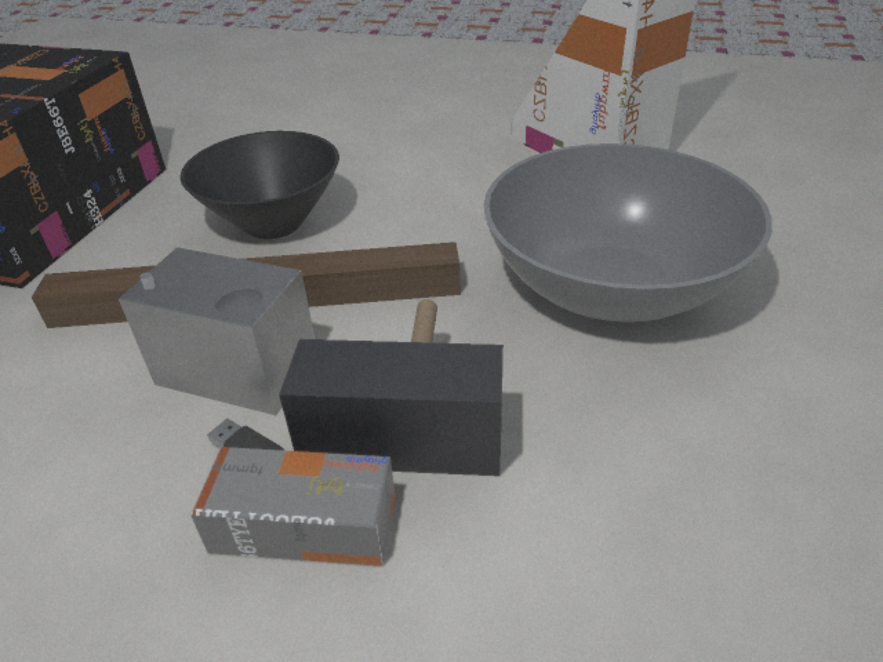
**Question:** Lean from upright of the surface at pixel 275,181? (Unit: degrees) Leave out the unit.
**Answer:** 38

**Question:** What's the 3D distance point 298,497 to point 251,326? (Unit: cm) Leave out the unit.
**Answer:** 7.7

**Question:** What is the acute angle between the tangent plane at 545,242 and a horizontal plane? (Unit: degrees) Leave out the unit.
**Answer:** 38

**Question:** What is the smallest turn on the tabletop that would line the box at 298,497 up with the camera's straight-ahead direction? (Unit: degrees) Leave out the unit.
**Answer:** 82

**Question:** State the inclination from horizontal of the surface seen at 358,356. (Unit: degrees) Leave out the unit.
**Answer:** 0

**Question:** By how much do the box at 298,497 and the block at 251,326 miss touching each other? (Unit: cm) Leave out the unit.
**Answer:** 4.1

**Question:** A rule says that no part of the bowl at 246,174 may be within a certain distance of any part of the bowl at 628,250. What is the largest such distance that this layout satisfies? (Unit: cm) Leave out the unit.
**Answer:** 9.8

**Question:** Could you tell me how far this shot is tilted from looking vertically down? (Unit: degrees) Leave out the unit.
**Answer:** 50

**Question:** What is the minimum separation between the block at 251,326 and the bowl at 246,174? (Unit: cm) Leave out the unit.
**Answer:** 6.0

